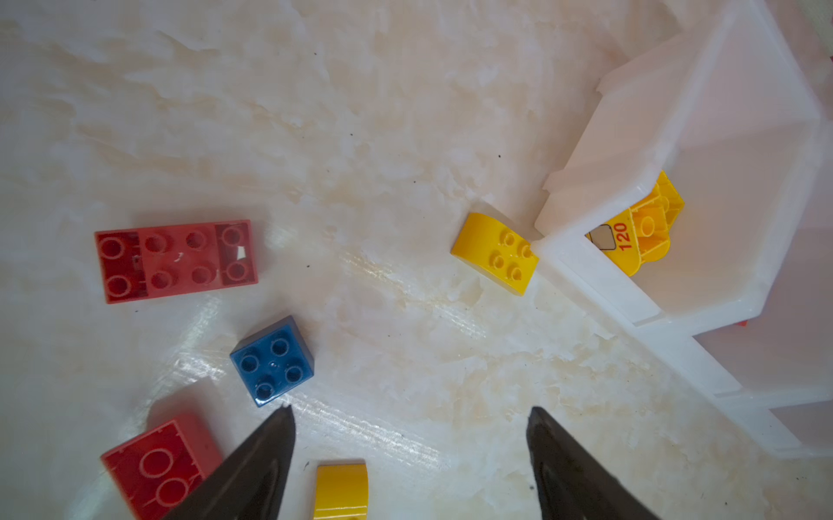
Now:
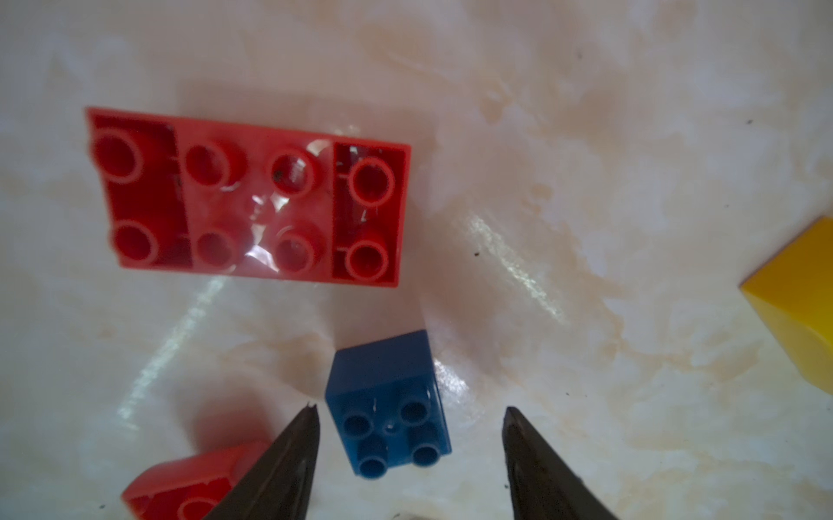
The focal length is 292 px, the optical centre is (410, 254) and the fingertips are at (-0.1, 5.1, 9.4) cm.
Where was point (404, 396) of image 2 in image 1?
[274, 340]
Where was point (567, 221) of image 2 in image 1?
[349, 239]
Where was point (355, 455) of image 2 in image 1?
[251, 384]
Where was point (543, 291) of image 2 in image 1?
[351, 277]
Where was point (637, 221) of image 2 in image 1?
[385, 232]
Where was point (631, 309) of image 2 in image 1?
[402, 276]
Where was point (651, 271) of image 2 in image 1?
[403, 255]
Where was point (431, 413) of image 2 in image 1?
[293, 349]
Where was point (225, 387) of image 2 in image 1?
[171, 364]
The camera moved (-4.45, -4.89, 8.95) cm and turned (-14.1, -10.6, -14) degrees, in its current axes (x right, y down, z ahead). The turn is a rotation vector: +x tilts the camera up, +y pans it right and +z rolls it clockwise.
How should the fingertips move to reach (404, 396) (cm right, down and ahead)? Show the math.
Same point in image 1: (274, 340)
Lens distortion: small
Without the rotation = (274, 340) rotated by (14.1, 10.6, 14) degrees = (331, 238)
Parallax in y = 238 - 396 = -158 px
Pixels from centre = 238 - 254 = -16 px
Depth = (focal length * move down - pixels from centre * move ahead) / parallax = (292 * (-4.89) - (-16) * 8.95) / (-158) = (-1427.88 - (-143.2)) / (-158) = -1284.68 / (-158) = 8.1 cm
Right of the camera: about -0.2 cm
Down from the camera: about 3.7 cm
From the fingertips = (right, down, depth) - fingertips = (-0.2, 3.7, 8.1) - (-0.1, 5.1, 9.4) = (-0.1, -1.4, -1.3) cm
If I closed now, would that point be between the fingertips? maybe
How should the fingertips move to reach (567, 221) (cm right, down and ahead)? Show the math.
Same point in image 1: (349, 239)
Lens distortion: small
Without the rotation = (349, 239) rotated by (14.1, 10.6, 14) degrees = (417, 158)
Parallax in x = 417 - 567 = -150 px
Pixels from centre = 417 - 410 = 7 px
Depth = (focal length * move right - pixels from centre * move ahead) / parallax = (292 * (-4.45) - 7 * 8.95) / (-150) = (-1299.4 - 62.65) / (-150) = -1362.05 / (-150) = 9.1 cm
Right of the camera = (x - centre x) * depth / focal length = (567 - 410) * 9.1 / 292 = 4.9 cm
Down from the camera = (y - centre y) * depth / focal length = (221 - 254) * 9.1 / 292 = -1.0 cm
From the fingertips = (right, down, depth) - fingertips = (4.9, -1.0, 9.1) - (-0.1, 5.1, 9.4) = (5.0, -6.1, -0.3) cm
If I closed now, would that point be between the fingertips? no
